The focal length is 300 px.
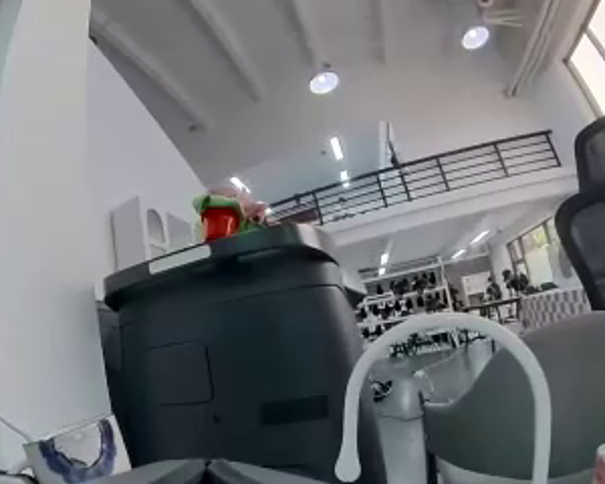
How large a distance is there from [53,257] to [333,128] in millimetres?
6078

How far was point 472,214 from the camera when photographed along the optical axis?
549.6 cm

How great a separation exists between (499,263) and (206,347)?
661.3 centimetres

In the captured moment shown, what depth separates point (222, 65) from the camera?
4887mm

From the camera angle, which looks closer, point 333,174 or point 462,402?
point 462,402

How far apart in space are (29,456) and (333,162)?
6.62 meters

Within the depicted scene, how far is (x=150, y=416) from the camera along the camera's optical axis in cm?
50.1

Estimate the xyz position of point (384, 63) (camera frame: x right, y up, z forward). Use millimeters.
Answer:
(1583, 3251, 5559)

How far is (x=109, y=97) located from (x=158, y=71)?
2680mm

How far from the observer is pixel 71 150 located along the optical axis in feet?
1.89

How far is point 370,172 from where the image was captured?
6.32 m

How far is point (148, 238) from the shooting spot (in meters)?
1.88

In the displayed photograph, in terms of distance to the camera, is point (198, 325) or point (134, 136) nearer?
point (198, 325)

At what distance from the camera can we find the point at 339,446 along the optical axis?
1.513 feet

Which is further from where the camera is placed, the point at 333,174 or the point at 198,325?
the point at 333,174

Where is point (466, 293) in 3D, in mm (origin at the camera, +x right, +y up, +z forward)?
(3207, -873, 5841)

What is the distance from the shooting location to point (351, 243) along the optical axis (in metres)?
5.86

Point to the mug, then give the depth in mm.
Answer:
[71,450], 130 mm
